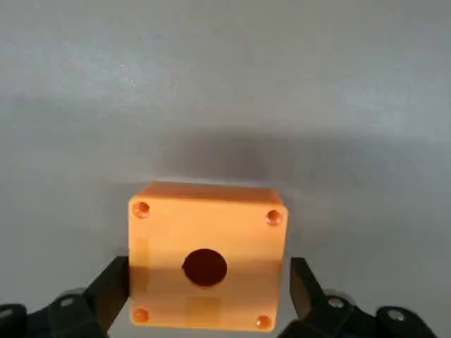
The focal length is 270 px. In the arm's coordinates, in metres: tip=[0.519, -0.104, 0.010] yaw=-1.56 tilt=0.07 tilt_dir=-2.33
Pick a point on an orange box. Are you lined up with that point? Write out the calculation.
Orange box: pixel (205, 296)
Spot straight below the gripper: (212, 261)
Gap right in the picture ≈ -0.003 m
Gap up in the picture ≈ -0.010 m
Picture right, in the arm's axes = (cos(yaw), sin(yaw)) = (cos(-1.56), sin(-1.56)) = (0.011, -1.000)
Picture up, in the arm's axes = (-sin(yaw), cos(yaw)) = (1.000, 0.011)
Move = gap right × picture right + gap up × picture up = -0.003 × (0.011, -1.000) + (-0.010) × (1.000, 0.011) = (-0.010, 0.003) m
New position = tip + move = (0.519, -0.104) + (-0.010, 0.003) = (0.509, -0.101) m
Distance to move = √((-0.010)² + 0.003²) = 0.010 m
Lined up (within 0.02 m)? 0.010 < 0.02, so yes
